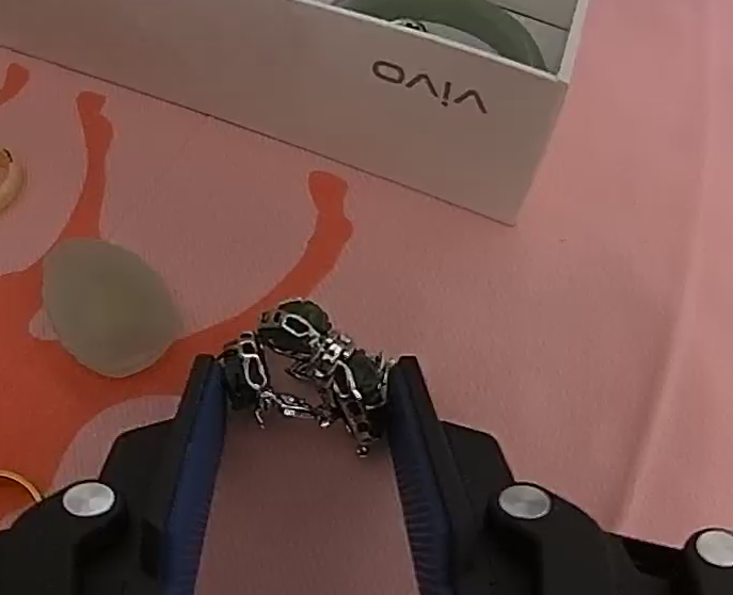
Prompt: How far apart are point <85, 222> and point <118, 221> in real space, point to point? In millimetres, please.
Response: 9 millimetres.

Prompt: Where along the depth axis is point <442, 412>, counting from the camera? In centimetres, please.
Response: 13.2 centimetres.

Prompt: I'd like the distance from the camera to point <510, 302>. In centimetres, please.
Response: 14.7 centimetres.

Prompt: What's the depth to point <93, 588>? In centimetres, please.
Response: 6.5 centimetres.

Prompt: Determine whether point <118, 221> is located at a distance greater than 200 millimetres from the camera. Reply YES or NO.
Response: NO.

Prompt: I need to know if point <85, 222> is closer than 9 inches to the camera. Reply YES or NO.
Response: YES.

